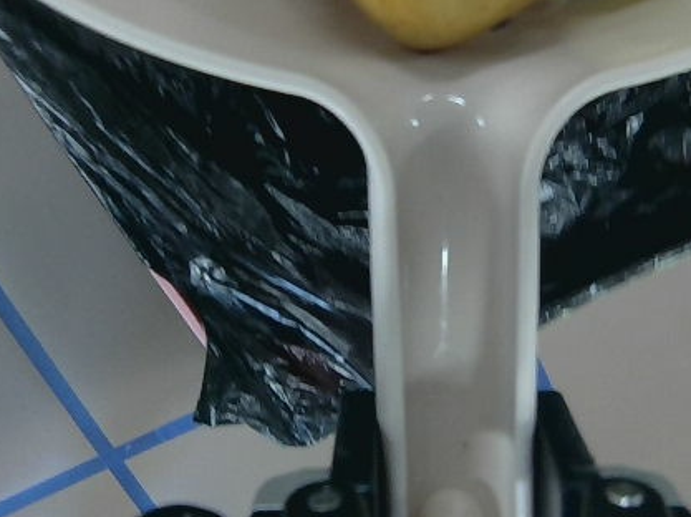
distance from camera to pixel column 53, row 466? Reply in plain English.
Relative to the camera, pixel column 53, row 466 sits at a depth of 44.5 cm.
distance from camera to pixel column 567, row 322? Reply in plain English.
Relative to the camera, pixel column 567, row 322 sits at a depth of 42.8 cm.
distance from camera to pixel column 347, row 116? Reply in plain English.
Relative to the camera, pixel column 347, row 116 sits at a depth of 14.7 cm.
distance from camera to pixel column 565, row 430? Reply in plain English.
Relative to the camera, pixel column 565, row 430 sits at a depth of 13.7 cm.
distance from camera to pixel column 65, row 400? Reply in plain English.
Relative to the camera, pixel column 65, row 400 sits at a depth of 43.2 cm.
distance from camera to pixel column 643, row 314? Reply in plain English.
Relative to the camera, pixel column 643, row 314 sits at a depth of 42.7 cm.
